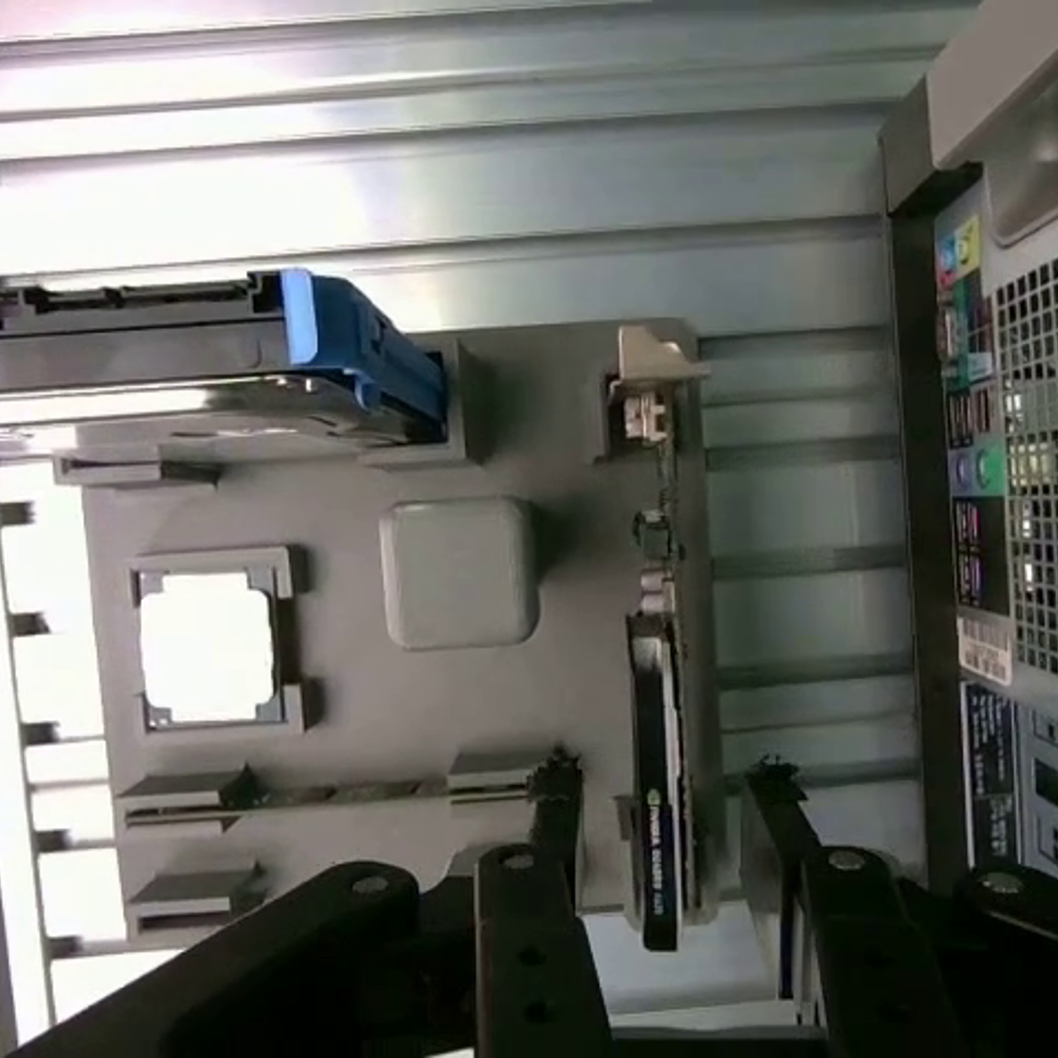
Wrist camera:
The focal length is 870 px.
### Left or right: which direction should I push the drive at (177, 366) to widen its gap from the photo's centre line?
left

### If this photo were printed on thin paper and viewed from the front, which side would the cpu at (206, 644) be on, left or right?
left

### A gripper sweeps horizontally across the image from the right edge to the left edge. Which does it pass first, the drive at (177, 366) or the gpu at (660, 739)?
the gpu

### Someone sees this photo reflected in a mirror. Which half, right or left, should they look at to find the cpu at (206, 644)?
right

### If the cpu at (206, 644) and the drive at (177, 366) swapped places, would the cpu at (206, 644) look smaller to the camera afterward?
no

